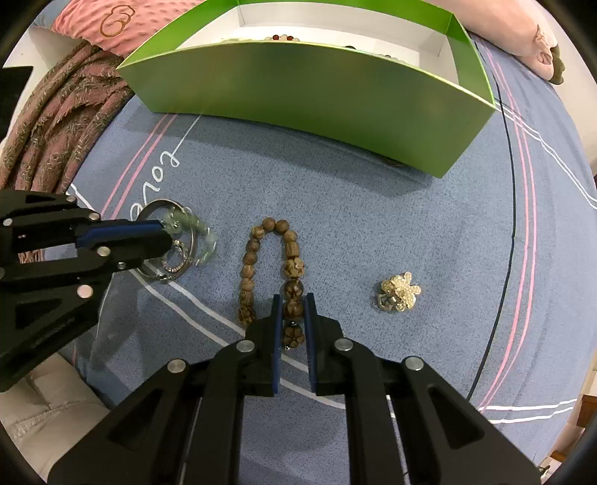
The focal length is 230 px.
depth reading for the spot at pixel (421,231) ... 0.130 m
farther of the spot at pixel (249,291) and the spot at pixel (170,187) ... the spot at pixel (170,187)
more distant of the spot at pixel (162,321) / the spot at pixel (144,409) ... the spot at pixel (162,321)
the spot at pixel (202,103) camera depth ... 0.147 m
